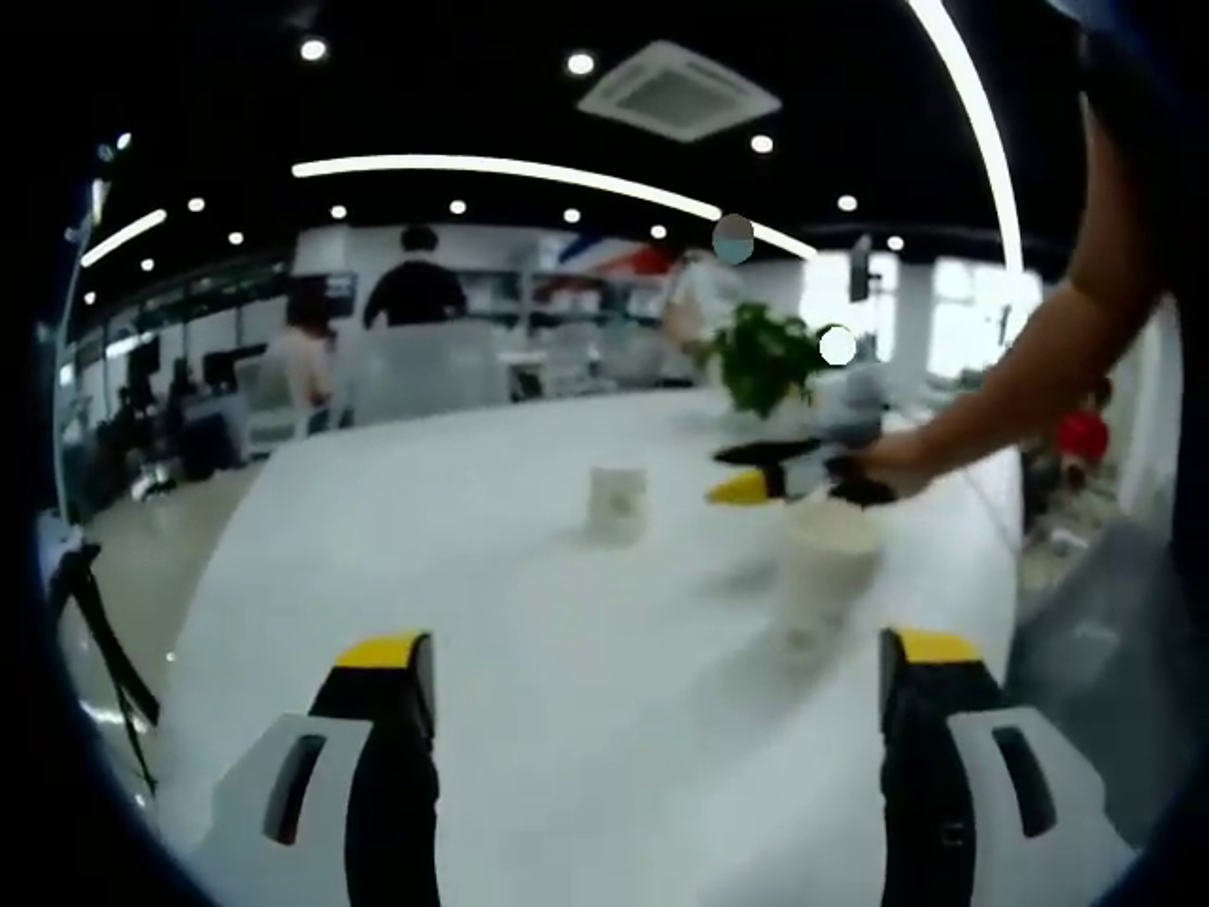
Q: Does the smaller-looking white cup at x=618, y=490 measure wider than 2 inches? (Y/N)
A: Y
Q: In the wrist camera's frame, what's the left/right, up/down and forward/back translation from the green plant at x=769, y=354 to the smaller-looking white cup at x=618, y=490? [inches]
A: left 10.6 inches, then down 9.4 inches, then back 13.4 inches
